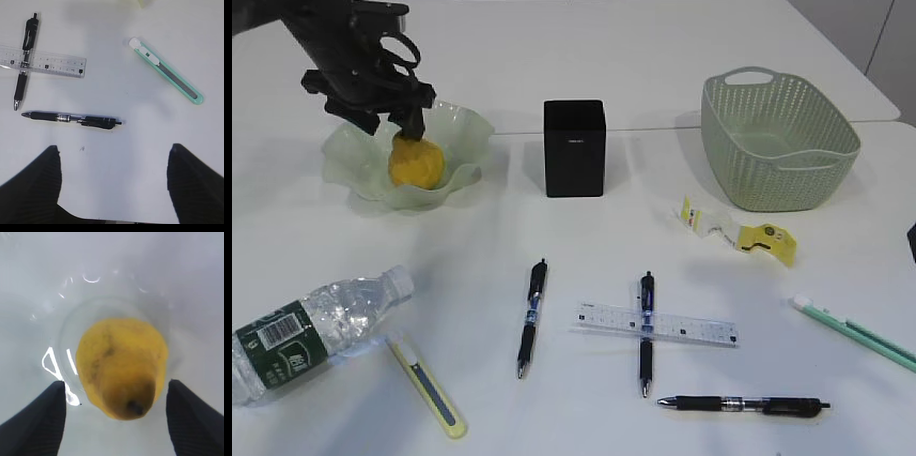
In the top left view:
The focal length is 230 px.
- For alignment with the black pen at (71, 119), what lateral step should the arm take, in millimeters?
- Left: 55 millimeters.
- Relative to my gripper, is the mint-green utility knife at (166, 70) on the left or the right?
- Right.
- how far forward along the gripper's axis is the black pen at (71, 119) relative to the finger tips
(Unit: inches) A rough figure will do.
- Approximately 7 inches.
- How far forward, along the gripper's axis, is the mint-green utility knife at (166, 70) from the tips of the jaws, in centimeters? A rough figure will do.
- Approximately 20 centimeters.
